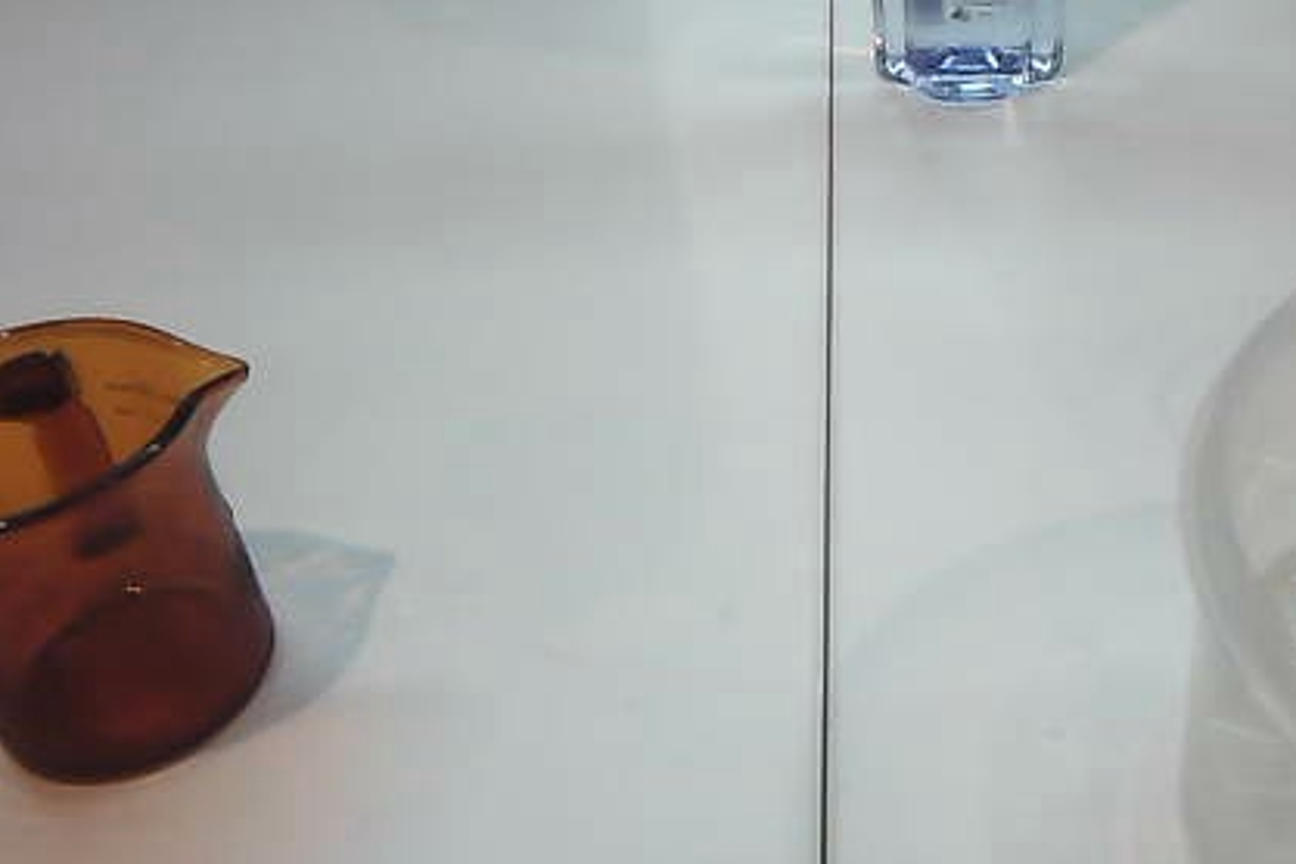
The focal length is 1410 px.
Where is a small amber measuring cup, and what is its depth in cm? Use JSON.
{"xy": [57, 539], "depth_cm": 21.4}
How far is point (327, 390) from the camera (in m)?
0.338
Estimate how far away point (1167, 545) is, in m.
0.286
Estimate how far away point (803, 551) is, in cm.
28.8
